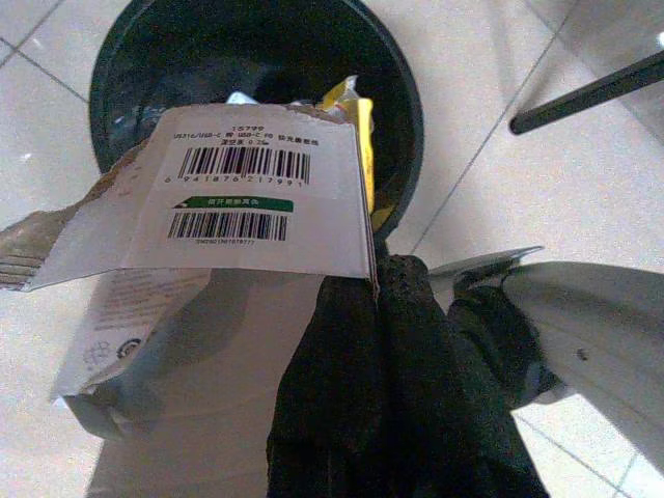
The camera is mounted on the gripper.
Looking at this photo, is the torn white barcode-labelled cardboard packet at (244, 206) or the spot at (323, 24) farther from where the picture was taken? spot at (323, 24)
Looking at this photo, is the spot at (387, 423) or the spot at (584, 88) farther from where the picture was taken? spot at (584, 88)
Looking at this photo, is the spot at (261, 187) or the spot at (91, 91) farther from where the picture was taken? spot at (91, 91)
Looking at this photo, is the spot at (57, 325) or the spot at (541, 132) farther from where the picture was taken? spot at (541, 132)
